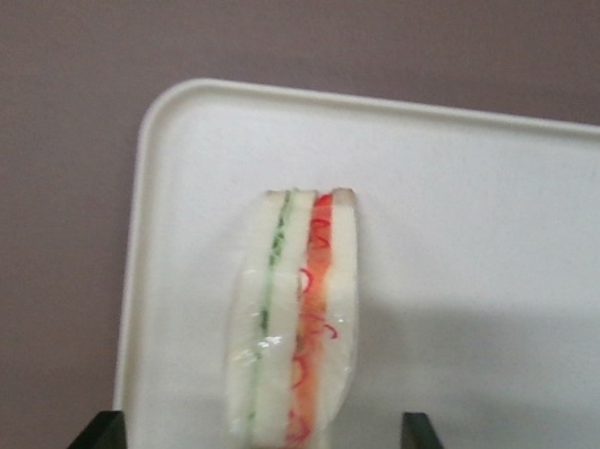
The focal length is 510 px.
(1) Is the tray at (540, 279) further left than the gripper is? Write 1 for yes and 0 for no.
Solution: 0
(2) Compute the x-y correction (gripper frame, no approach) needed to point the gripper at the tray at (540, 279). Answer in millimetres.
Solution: Right: 134 mm, then up: 25 mm
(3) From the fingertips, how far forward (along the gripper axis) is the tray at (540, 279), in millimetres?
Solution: Approx. 105 mm
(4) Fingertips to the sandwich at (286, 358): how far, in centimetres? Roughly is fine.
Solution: Approx. 3 cm
